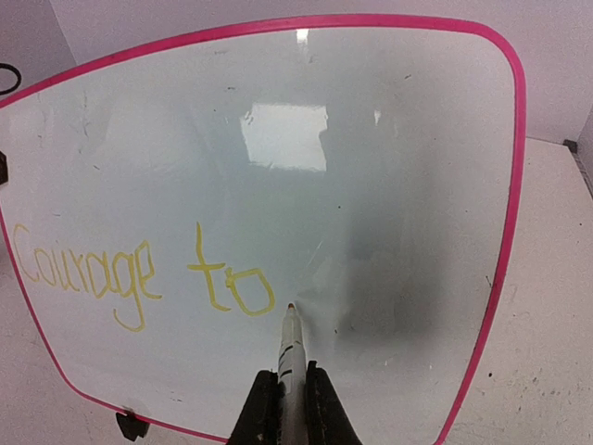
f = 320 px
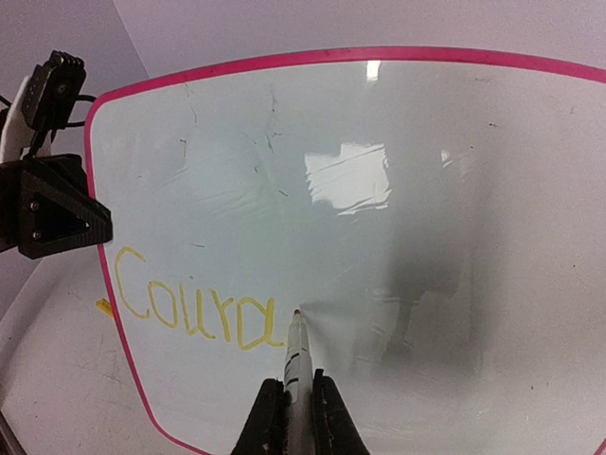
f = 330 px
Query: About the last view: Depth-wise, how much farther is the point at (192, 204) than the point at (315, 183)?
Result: 2.3 centimetres.
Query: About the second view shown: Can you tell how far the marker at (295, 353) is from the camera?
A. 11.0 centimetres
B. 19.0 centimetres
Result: A.
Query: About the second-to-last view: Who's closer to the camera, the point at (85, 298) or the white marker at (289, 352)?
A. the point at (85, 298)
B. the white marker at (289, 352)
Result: B.
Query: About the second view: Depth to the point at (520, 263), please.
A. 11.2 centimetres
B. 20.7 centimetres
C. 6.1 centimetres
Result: A.
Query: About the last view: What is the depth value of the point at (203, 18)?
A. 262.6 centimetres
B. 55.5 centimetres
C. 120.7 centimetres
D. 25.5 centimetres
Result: B.
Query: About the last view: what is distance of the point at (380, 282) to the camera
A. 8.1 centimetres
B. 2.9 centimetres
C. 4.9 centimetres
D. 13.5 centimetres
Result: D.
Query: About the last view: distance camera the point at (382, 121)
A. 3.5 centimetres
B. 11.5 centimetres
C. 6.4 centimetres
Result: B.
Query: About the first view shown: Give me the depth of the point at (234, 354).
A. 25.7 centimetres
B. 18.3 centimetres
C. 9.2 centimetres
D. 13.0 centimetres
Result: B.
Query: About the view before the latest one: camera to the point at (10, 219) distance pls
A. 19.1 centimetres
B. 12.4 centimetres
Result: A.
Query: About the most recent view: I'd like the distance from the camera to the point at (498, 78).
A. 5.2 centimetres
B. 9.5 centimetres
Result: B.
